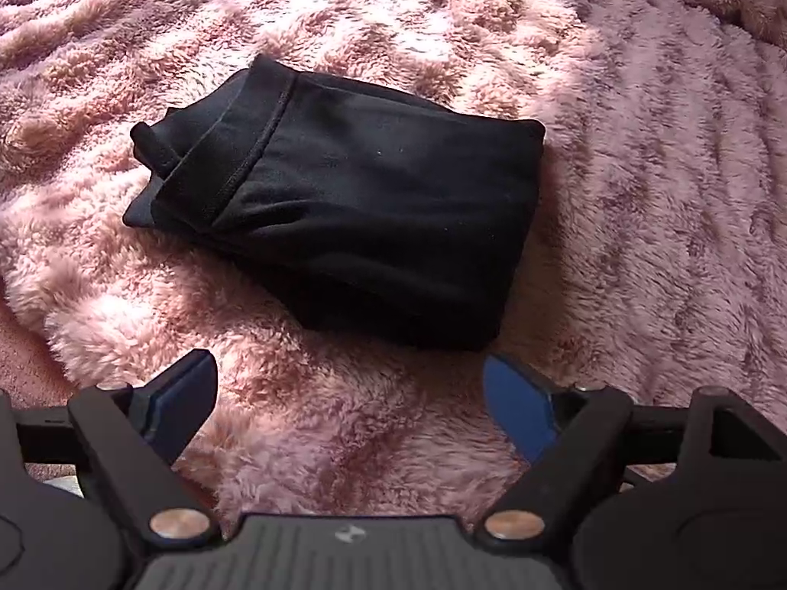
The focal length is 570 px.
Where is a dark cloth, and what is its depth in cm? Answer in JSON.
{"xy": [383, 211], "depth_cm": 33.0}
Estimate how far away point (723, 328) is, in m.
0.330
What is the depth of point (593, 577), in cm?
4.8
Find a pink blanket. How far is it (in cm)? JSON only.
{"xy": [748, 218], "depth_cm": 40.1}
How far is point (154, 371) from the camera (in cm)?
28.8
